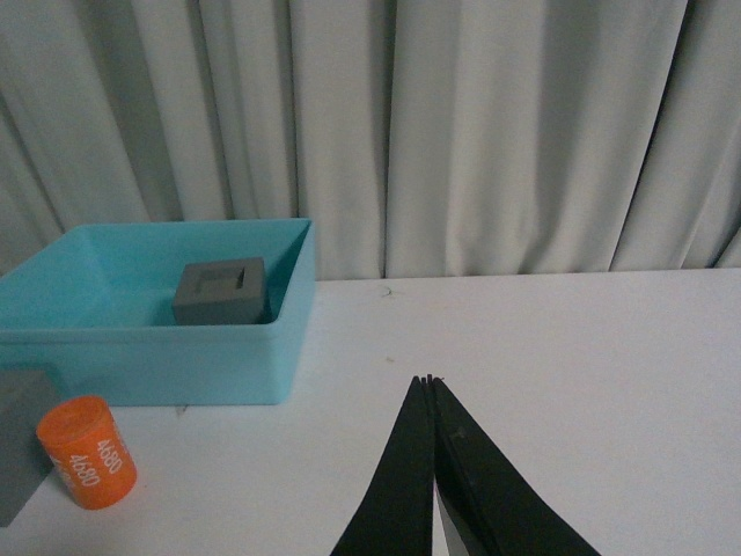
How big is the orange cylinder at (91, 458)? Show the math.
Physical size ≈ 9.3 cm
Opposite edges: (64, 403), (113, 503)
Size in the image = √((113 − 64)² + (503 − 403)²) = 111 px
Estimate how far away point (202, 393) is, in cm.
45.6
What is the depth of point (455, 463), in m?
0.073
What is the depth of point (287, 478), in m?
0.397
